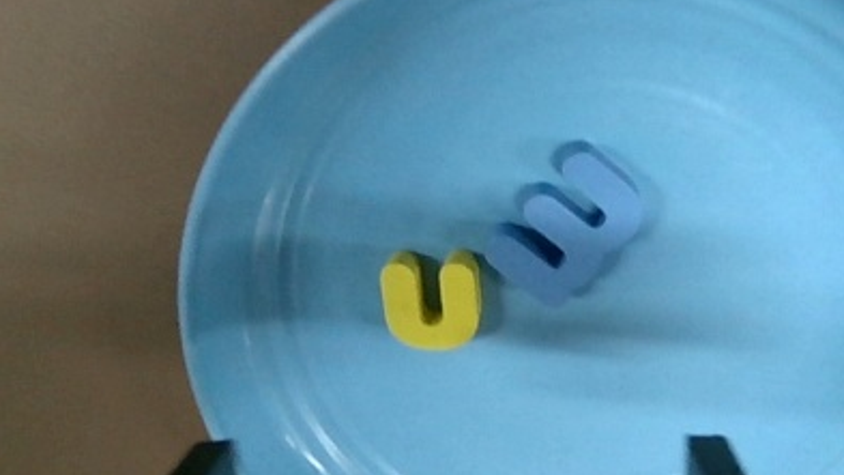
> Does the blue letter at <570, 220> appear on the left or right relative to the tool tip?
right
> Find the left/right offset of the yellow letter at <432, 332> relative to the tips of the gripper. In mm, please. Digits only. Count left as positive.
9
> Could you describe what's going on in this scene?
A light blue plate rests on a brown surface, with two small letter-shaped pieces lying on it. One is yellow and shaped like a U, and the other is blue and shaped like a rounded W or M. Two dark, blurry tips, probably the gripper's, show at the bottom edge.
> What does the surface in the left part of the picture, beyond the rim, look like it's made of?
It's too blurry to be certain, but the plain brown surface could be wood or cardboard.
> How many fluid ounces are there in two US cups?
Two US cups equal 16 US fluid ounces.
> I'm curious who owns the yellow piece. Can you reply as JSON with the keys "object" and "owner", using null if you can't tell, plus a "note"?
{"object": "yellow piece", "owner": null, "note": "The photo doesn't show who owns it, so I can't tell."}
> In the approach direction, what's the distance between the fingertips and the blue letter at <570, 220>, in mm? Digits only.
35
> How far should I advance the hand so its fingertips are level with the yellow letter at <432, 332>, in mm? Digits only.
39
